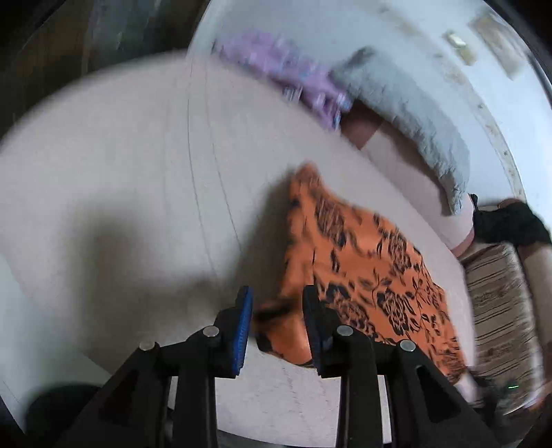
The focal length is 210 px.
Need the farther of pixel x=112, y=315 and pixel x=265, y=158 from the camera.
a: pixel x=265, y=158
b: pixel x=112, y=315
a
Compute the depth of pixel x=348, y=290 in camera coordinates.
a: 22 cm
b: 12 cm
a
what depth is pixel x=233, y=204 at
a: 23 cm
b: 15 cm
a
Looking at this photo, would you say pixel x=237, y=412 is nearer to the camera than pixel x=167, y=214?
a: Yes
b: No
a
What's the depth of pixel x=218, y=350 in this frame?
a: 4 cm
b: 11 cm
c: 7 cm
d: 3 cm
c
